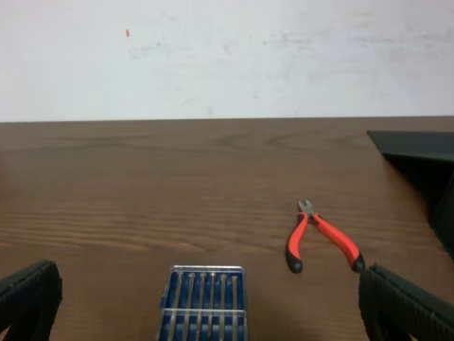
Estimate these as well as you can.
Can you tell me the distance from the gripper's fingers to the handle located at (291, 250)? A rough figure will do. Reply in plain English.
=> The fingertips are 9 inches from the handle located at (291, 250).
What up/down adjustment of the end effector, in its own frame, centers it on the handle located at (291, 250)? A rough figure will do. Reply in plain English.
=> For the arm to point straight at the handle located at (291, 250), its up/down shift in the tool frame is 5 inches down.
